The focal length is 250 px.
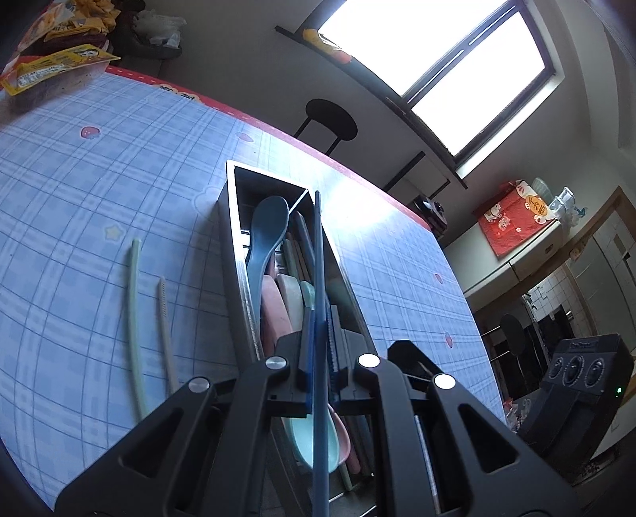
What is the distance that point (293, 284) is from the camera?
0.625 ft

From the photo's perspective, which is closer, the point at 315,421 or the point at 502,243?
the point at 315,421

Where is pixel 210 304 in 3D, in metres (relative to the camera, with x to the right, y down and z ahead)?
(-0.074, 0.034, 0.155)

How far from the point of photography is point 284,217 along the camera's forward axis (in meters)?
0.216

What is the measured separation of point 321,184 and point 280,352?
0.326m

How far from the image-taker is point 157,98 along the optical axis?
0.809ft

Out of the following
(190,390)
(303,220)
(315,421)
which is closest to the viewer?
(190,390)

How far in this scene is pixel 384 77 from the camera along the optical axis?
40.33 inches

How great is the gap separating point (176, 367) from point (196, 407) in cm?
8.0

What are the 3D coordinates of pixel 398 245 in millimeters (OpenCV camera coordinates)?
(145, -18, 424)

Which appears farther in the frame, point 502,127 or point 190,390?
point 502,127

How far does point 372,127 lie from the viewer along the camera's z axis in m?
1.124

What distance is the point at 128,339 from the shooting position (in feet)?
0.342

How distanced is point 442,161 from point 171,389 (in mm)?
1649

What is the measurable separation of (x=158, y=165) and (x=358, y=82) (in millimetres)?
1076

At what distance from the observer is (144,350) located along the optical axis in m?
0.108

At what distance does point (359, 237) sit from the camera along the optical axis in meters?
0.345
